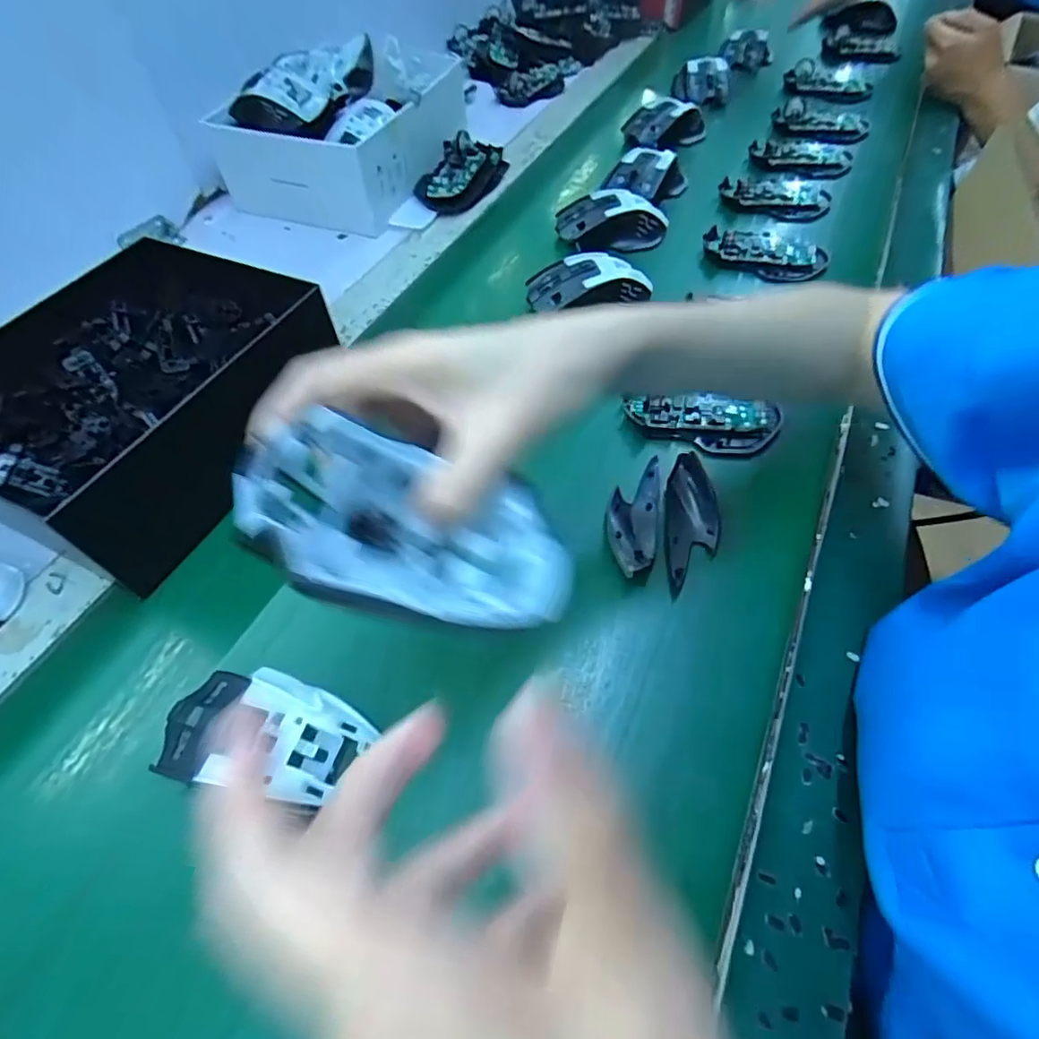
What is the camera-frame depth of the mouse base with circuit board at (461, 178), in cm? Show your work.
Edges: (487, 143), (438, 215)
True span across the view ~ 9.9 cm
Apparent span = sqrt((487 - 438)**2 + (215 - 143)**2) = 87 px
Focal length ~ 560 px
Distance from the camera = focal length * true span / apparent span = 560 * 9.9 / 87 = 63.7 cm
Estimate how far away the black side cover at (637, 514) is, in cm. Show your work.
Edges: (648, 461), (643, 582)
True span across the view ~ 8.1 cm
Apparent span = sqrt((648 - 643)**2 + (582 - 461)**2) = 121 px
Distance from the camera = focal length * true span / apparent span = 560 * 8.1 / 121 = 37.5 cm
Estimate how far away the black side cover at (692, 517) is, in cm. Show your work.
Edges: (680, 452), (679, 595)
True span across the view ~ 9.4 cm
Apparent span = sqrt((680 - 679)**2 + (595 - 452)**2) = 143 px
Distance from the camera = focal length * true span / apparent span = 560 * 9.4 / 143 = 36.8 cm
